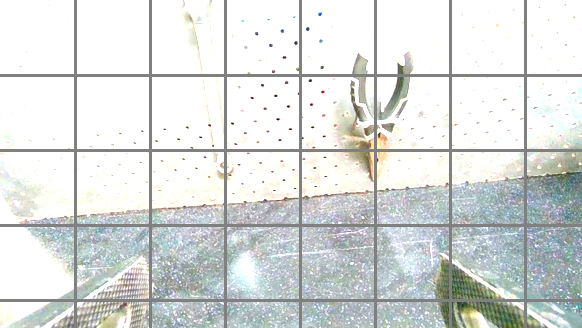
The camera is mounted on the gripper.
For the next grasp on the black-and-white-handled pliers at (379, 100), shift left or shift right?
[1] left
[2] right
2
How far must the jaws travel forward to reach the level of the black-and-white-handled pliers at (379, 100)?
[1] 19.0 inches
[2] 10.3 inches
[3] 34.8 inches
2
